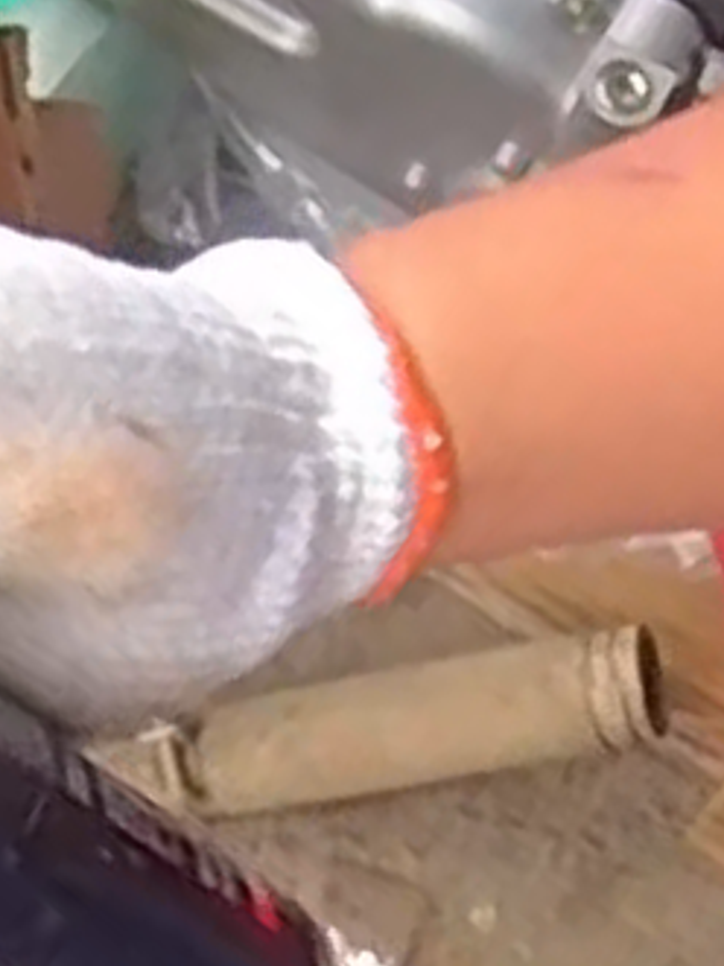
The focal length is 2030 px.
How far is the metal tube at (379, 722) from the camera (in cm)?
73.1
